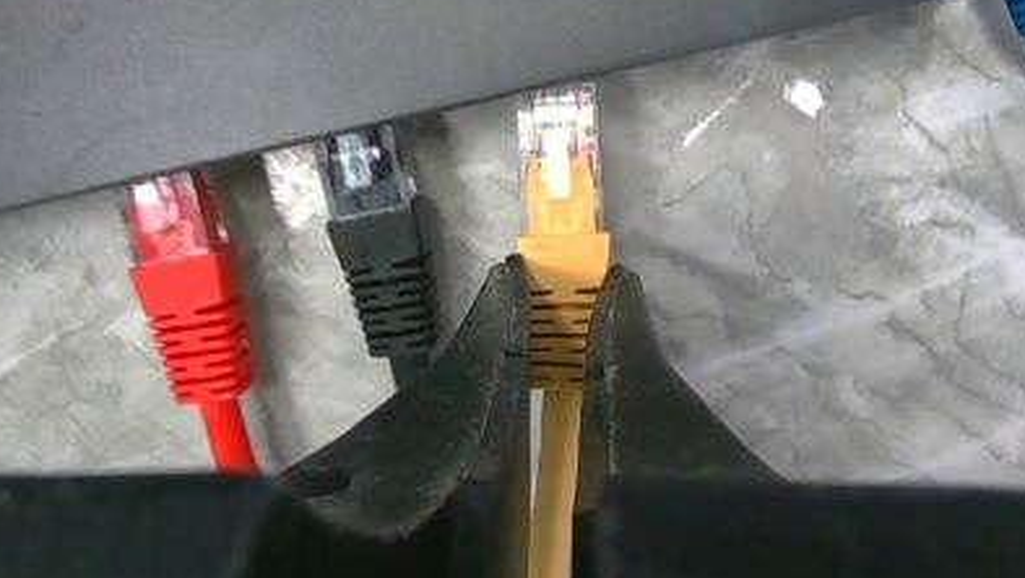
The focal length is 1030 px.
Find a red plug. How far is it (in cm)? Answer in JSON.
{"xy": [186, 274], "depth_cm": 14.5}
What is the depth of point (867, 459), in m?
0.168
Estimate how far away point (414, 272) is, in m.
0.151
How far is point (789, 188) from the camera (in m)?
0.162
